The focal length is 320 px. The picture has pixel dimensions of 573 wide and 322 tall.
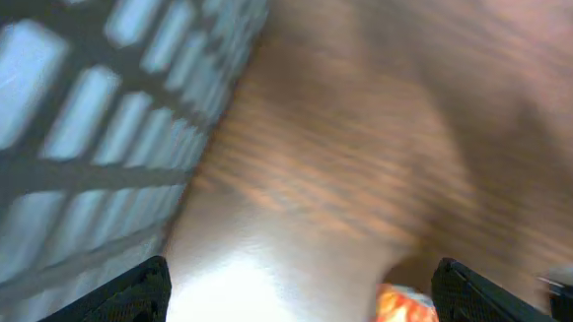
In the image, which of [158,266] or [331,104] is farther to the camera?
[331,104]

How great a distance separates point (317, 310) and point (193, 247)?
0.375ft

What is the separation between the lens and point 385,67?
0.915ft

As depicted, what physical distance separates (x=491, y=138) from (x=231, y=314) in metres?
0.267

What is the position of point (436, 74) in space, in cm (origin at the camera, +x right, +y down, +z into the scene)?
(13.2, -7.7, 27.7)

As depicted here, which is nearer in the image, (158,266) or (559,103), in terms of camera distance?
(158,266)

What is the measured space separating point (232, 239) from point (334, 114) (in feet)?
0.450

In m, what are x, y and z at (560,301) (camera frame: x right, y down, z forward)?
(0.119, 0.061, 0.133)

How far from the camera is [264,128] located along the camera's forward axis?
0.909 ft

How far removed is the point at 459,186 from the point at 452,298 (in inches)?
8.30

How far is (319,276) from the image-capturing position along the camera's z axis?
263mm

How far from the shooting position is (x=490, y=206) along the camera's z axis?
0.866 feet

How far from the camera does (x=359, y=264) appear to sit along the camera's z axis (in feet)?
0.864

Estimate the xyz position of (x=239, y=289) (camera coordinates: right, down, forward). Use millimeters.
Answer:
(-39, 107, 265)

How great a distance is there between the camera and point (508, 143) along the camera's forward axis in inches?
10.57

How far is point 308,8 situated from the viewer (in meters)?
0.287

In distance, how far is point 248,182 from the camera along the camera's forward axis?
0.896 ft

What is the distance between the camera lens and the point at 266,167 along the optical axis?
0.898ft

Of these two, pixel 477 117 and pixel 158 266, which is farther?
pixel 477 117

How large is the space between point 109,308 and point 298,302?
0.216m

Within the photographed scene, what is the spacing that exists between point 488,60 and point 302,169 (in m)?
0.193
